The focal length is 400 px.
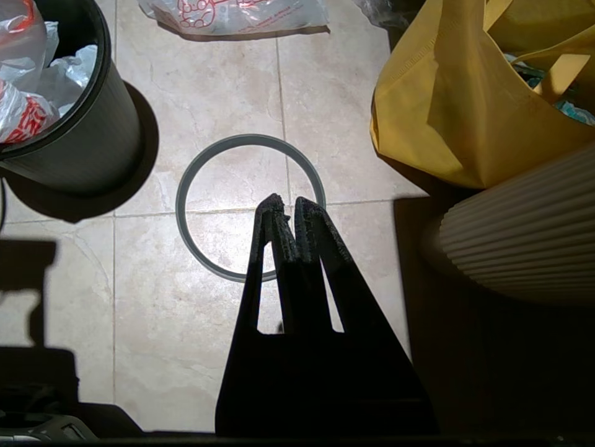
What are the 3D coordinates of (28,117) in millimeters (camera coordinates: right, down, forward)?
(-282, -111, 394)

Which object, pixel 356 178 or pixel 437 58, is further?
pixel 356 178

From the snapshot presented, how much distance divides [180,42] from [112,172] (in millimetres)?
307

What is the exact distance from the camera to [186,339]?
634 millimetres

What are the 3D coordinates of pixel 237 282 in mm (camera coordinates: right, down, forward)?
(-102, 98, 664)

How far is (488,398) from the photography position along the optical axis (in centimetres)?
66.7

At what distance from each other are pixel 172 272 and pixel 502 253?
48.1 centimetres

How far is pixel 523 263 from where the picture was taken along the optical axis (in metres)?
0.485

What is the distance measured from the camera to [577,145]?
1.393 ft

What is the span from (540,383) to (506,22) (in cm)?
55.2

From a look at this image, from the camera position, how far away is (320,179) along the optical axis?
709 mm

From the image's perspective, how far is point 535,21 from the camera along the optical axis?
0.491 meters

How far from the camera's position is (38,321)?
0.615 metres

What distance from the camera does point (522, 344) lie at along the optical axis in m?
0.694

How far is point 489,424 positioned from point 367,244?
33.9 cm

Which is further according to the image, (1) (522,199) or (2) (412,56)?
(2) (412,56)

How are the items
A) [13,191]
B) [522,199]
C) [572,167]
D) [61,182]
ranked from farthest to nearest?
[13,191]
[61,182]
[522,199]
[572,167]

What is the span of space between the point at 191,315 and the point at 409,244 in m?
0.387

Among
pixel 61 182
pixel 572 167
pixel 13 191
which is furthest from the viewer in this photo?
pixel 13 191

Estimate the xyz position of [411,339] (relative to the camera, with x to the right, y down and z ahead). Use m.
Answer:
(0.183, 0.190, 0.672)

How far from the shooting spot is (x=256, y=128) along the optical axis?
2.380 ft

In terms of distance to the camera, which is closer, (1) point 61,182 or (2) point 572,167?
(2) point 572,167

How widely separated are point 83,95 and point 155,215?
0.292m
